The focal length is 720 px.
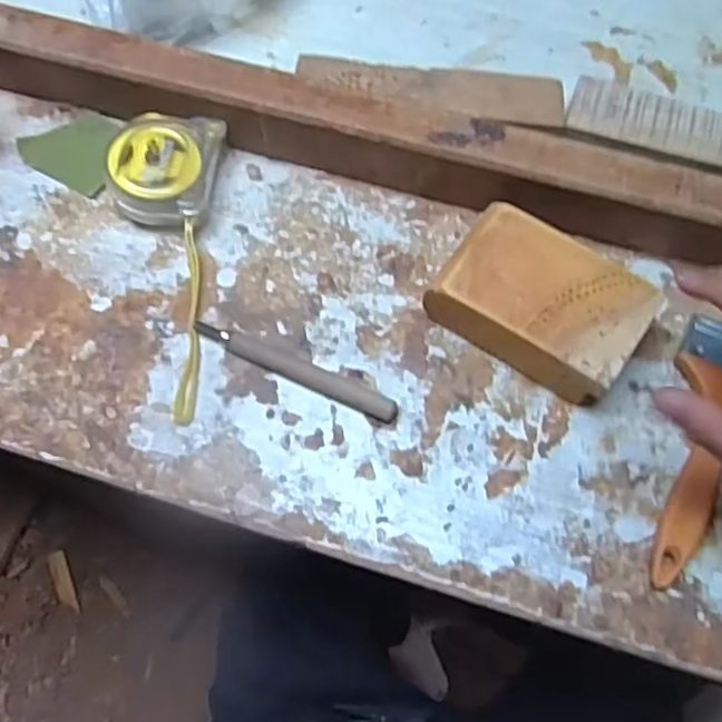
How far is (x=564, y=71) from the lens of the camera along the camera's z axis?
0.518m

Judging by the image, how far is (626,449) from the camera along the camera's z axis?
40.4 centimetres

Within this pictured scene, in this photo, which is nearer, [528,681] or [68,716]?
[528,681]

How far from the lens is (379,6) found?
1.785ft

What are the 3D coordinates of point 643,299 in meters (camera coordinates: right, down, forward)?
(0.156, -0.034, 0.399)

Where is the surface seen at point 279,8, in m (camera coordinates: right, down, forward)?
(-0.061, -0.264, 0.540)

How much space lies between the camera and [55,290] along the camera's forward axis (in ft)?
1.439

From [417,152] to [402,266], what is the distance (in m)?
0.069

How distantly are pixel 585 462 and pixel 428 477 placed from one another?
88 millimetres

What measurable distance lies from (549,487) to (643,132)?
24.4 cm

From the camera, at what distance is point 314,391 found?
0.414 meters

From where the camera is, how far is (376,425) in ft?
1.331

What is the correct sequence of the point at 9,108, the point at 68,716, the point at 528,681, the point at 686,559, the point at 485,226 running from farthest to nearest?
the point at 68,716, the point at 528,681, the point at 9,108, the point at 485,226, the point at 686,559

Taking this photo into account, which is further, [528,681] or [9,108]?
[528,681]

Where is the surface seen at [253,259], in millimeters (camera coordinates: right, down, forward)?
(-67, -64, 450)

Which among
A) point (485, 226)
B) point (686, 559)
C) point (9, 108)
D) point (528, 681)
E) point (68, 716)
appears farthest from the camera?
point (68, 716)

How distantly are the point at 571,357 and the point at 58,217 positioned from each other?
0.327 meters

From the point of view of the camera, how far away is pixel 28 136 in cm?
48.3

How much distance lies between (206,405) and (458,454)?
0.145m

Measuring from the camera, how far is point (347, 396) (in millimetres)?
410

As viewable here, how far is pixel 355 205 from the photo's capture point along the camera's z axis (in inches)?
18.43

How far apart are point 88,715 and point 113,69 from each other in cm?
93.6

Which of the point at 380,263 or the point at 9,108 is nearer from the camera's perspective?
the point at 380,263
